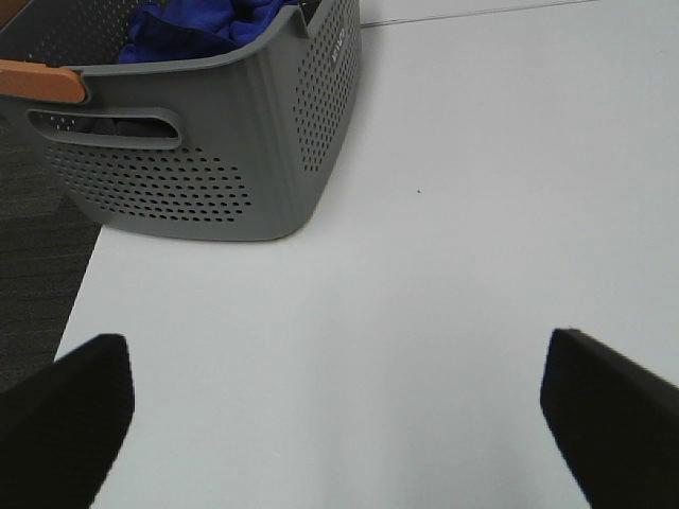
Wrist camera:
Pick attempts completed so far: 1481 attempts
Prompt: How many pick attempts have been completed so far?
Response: 1481 pick attempts have been completed so far.

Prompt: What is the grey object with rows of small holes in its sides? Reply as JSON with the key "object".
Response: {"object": "basket"}

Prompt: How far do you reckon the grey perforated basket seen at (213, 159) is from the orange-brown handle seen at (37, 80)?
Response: Approximately 120 millimeters.

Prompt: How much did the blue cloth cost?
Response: I can't tell the cloth's price from the photo.

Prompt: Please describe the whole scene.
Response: A grey perforated basket with blue cloth inside stands at the upper left of a white tabletop, with an orange-brown handle on its rim. The rest of the tabletop is almost entirely bare. Two dark gripper fingers reach in from the lower left and lower right edges.

